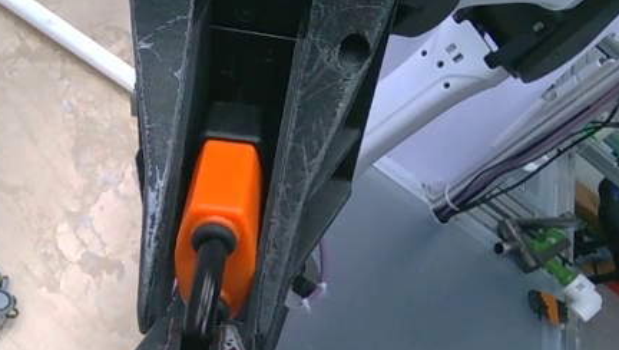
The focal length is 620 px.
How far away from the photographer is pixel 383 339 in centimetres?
74.6

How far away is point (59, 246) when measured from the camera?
1.891 ft

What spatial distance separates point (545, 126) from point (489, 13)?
36.2 centimetres

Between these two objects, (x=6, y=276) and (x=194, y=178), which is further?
(x=6, y=276)

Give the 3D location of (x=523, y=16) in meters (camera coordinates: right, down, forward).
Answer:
(0.159, -0.118, 0.501)

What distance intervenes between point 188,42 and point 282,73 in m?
0.038

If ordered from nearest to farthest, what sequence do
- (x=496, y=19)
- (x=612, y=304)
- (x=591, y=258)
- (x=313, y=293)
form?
(x=496, y=19)
(x=313, y=293)
(x=591, y=258)
(x=612, y=304)

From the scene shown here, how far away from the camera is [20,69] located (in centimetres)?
66.6

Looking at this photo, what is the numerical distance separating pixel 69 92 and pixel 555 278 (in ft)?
2.570

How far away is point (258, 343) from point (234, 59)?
8.5 cm

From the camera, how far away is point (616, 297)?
285.4 centimetres

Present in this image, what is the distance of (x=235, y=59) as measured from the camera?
18.8cm

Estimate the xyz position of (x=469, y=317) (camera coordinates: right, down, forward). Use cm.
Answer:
(21.5, 19.6, 86.0)

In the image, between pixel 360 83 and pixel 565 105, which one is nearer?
pixel 360 83

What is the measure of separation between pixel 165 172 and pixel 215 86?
0.046m

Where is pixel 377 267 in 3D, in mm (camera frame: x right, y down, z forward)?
(86, 121, 812)

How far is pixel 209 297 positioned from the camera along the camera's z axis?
13.4 centimetres

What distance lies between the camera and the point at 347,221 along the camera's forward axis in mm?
825

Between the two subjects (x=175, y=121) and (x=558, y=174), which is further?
(x=558, y=174)

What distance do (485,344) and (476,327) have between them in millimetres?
25

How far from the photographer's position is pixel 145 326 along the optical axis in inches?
6.11

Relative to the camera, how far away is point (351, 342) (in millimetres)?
716

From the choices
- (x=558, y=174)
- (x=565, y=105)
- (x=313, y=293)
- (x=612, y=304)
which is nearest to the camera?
(x=313, y=293)
